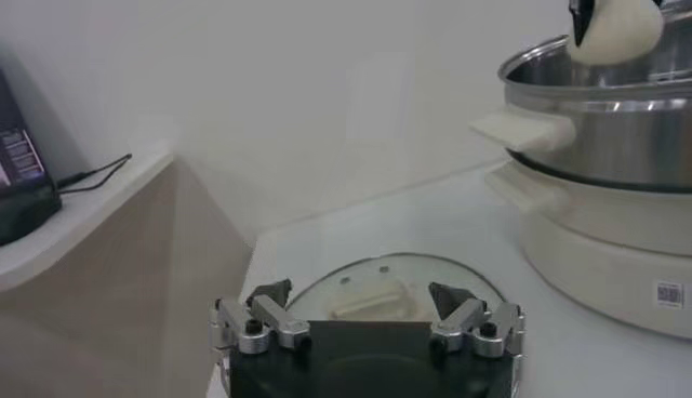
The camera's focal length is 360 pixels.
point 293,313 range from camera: 464 mm.
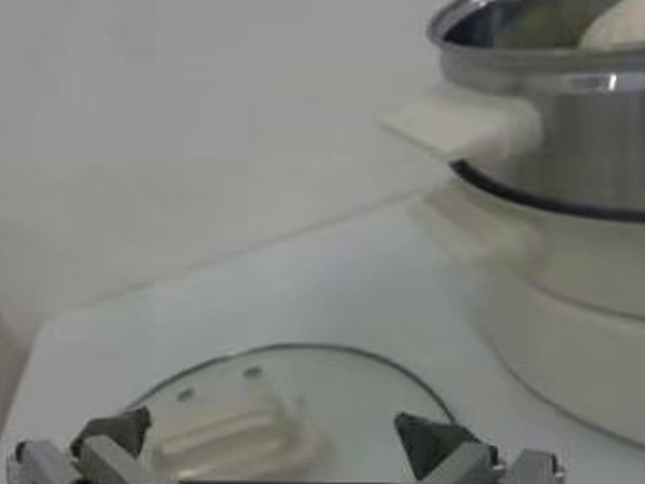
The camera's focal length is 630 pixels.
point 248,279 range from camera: 629 mm.
